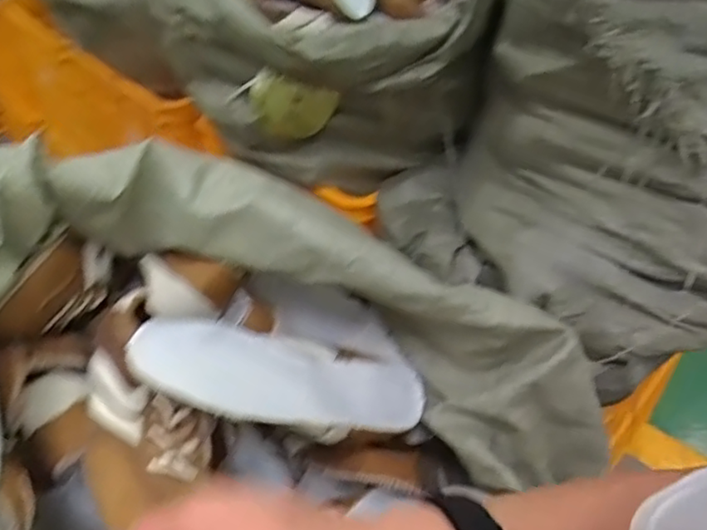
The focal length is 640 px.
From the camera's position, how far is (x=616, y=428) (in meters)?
1.081

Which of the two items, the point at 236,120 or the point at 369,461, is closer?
the point at 369,461

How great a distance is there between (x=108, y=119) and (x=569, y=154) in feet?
3.427

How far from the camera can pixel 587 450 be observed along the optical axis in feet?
1.935

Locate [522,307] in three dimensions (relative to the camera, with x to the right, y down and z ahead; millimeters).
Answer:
(148, 37, 558)

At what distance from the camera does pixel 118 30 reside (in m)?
1.241

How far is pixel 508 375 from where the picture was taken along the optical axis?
1.944 feet

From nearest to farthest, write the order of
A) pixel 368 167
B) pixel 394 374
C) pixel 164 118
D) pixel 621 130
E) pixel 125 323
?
pixel 125 323 < pixel 394 374 < pixel 621 130 < pixel 368 167 < pixel 164 118

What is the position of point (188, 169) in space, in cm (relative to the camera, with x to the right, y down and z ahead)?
(-14.4, -8.4, 55.4)

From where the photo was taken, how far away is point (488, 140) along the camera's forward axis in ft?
2.914

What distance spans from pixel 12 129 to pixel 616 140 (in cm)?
194.1

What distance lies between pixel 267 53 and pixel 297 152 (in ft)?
0.607

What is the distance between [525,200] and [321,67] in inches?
12.07

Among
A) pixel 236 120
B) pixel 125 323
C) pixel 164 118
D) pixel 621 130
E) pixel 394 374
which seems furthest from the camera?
pixel 164 118

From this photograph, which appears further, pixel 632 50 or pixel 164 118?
pixel 164 118

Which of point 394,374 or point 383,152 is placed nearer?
point 394,374

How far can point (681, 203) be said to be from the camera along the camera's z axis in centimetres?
68.0

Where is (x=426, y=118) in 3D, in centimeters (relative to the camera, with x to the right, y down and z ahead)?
(11.0, -22.0, 95.7)

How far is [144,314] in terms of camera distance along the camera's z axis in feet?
1.878

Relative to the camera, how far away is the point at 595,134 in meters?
0.724

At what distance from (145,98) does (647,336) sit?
3.358ft

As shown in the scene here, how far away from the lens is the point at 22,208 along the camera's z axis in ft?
1.548

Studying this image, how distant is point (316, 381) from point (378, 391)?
0.064 meters
